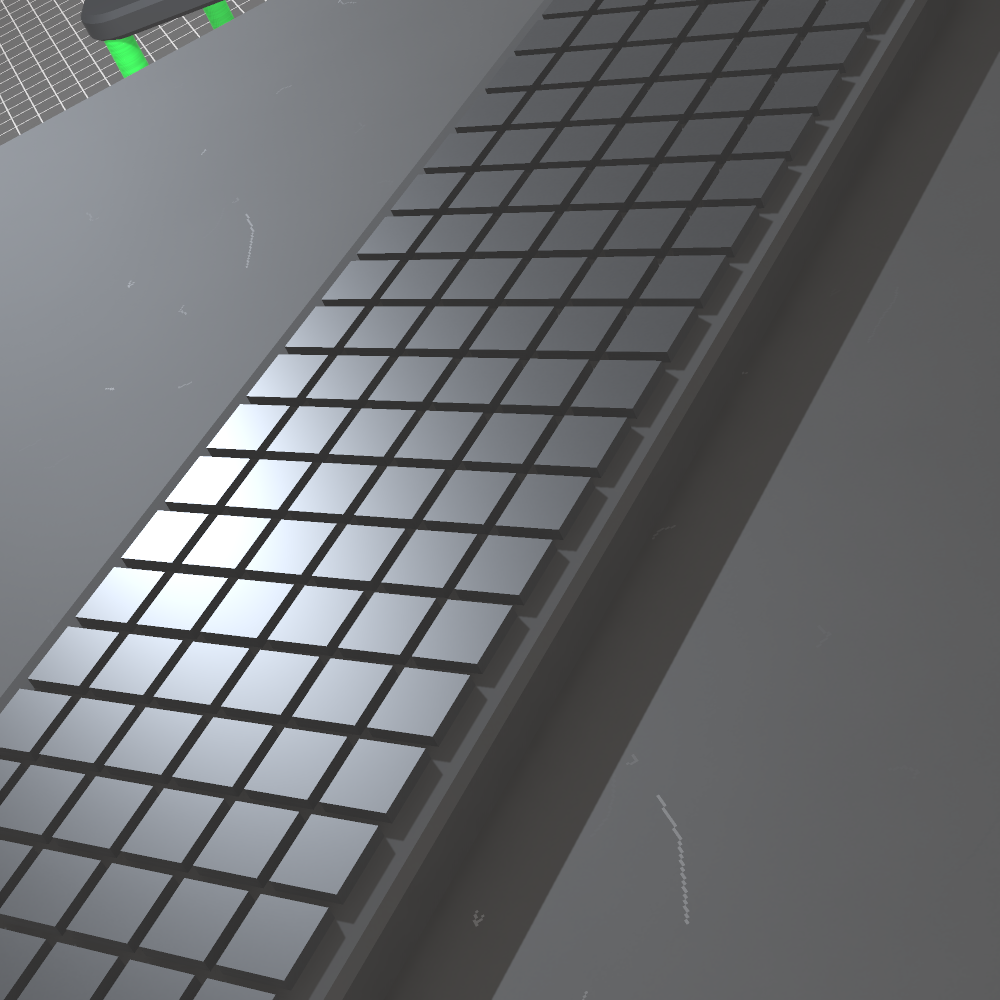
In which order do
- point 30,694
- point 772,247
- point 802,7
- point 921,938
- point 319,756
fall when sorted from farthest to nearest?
point 802,7 → point 772,247 → point 30,694 → point 319,756 → point 921,938

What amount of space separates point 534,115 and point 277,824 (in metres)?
0.247

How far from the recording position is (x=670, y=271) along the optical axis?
491mm

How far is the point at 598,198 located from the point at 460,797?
0.191m

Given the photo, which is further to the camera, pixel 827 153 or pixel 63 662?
pixel 827 153

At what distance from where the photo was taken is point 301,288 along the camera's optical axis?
1.917 ft

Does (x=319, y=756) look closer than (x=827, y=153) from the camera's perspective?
Yes

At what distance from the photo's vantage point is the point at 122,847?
16.32 inches

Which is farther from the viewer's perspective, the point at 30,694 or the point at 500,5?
the point at 500,5

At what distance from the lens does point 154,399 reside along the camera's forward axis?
56.8cm

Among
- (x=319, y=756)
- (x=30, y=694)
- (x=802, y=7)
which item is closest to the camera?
(x=319, y=756)

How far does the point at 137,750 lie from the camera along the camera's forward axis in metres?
0.431

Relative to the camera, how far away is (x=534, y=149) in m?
0.559

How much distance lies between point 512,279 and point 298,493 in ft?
0.262

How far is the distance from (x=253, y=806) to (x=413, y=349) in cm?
14.2

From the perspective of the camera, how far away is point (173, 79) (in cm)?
72.6

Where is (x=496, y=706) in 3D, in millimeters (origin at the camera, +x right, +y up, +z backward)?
(-1, -40, -406)

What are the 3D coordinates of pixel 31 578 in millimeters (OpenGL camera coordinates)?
(-117, -20, -525)

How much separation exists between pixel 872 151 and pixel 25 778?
0.850ft

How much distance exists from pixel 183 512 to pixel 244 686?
0.230 ft

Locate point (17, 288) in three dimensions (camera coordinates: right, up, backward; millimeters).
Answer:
(-149, 65, -649)

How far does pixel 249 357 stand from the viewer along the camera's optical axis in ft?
1.859

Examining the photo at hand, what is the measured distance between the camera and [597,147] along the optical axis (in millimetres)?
547
